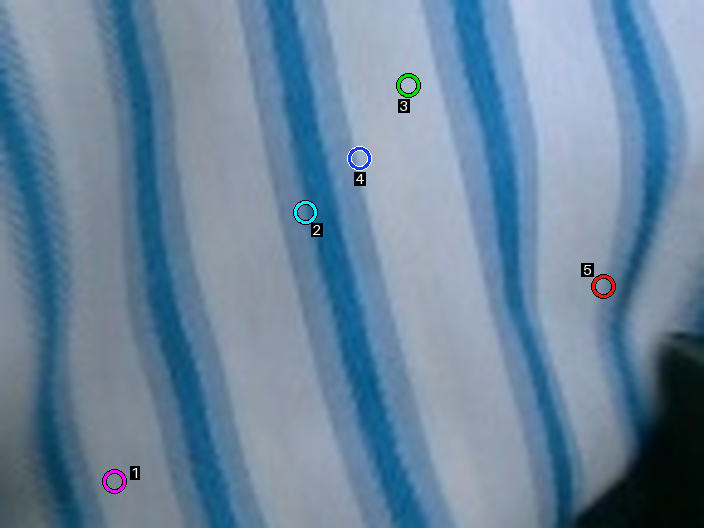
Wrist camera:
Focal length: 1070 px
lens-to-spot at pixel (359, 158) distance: 8.2 centimeters
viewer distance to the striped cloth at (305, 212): 8.1 centimeters
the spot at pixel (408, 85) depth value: 8.2 centimeters
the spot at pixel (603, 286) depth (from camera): 8.6 centimeters
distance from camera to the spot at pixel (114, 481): 8.1 centimeters
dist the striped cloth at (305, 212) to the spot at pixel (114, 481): 2.6 centimeters
